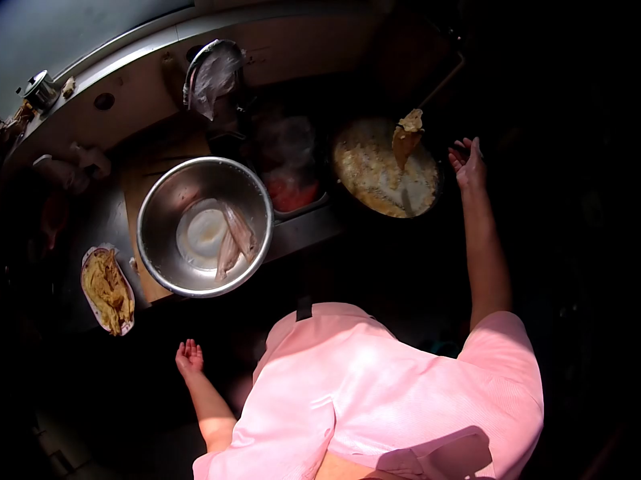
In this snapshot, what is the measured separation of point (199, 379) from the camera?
502 mm

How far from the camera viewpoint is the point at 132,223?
0.595 meters

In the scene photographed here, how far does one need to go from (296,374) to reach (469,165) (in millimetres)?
486

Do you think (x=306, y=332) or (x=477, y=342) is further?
(x=306, y=332)

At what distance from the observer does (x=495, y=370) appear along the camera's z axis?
0.189 m

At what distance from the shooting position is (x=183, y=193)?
0.615m

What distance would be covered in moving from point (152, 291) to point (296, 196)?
545 millimetres

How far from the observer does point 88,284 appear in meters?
0.474

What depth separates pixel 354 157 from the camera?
685 mm

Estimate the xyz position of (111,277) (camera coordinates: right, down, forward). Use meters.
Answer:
(-0.594, 0.111, 0.511)

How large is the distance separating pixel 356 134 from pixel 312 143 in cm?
14.7

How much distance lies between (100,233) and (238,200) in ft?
2.067

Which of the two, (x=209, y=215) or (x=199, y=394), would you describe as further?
(x=209, y=215)

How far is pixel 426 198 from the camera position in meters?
0.703

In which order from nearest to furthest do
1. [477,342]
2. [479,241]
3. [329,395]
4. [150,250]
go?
[329,395] < [477,342] < [479,241] < [150,250]

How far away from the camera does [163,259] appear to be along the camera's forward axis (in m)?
0.542

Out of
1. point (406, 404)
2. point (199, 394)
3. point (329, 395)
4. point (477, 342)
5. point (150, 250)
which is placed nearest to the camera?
point (406, 404)

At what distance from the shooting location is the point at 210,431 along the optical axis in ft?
1.152

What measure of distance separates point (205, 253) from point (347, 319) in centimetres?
43.2

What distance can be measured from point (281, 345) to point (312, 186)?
54.8 centimetres

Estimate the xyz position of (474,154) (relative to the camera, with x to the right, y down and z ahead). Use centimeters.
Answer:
(32.5, -17.4, 41.7)

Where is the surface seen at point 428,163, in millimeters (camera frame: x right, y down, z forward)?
(365, -252, 736)

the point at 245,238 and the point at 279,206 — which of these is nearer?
the point at 245,238
